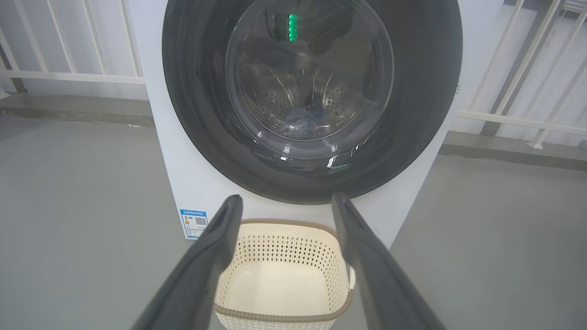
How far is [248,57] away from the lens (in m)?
0.401

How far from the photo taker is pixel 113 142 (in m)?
0.974

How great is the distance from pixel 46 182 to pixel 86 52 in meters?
0.609

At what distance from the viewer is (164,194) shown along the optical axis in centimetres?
75.7

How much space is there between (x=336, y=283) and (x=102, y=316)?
49.5 centimetres

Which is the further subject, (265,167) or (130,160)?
(130,160)

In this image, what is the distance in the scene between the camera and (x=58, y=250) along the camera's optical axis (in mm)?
552

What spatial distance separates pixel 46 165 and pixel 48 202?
25.1 centimetres

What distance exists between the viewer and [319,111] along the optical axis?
453mm

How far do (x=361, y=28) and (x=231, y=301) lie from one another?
0.603 m

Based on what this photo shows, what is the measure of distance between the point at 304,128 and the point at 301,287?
0.384m

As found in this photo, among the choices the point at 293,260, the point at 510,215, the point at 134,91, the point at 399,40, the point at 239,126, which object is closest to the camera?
the point at 399,40

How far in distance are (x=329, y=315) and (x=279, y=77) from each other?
42.3 cm

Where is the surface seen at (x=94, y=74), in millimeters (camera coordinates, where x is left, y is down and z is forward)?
(937, -406, 1015)

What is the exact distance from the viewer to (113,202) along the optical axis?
0.706 m

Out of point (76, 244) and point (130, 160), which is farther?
point (130, 160)

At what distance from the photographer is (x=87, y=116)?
3.454 feet

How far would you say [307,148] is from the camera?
18.37 inches

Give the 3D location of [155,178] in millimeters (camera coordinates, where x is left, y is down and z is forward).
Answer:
(504, 67, 815)

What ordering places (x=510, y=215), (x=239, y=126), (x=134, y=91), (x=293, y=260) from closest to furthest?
(x=239, y=126) < (x=293, y=260) < (x=510, y=215) < (x=134, y=91)

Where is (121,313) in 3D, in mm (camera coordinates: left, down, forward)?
(361, 324, 452)

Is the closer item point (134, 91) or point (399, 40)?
point (399, 40)

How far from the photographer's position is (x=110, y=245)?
0.585 meters
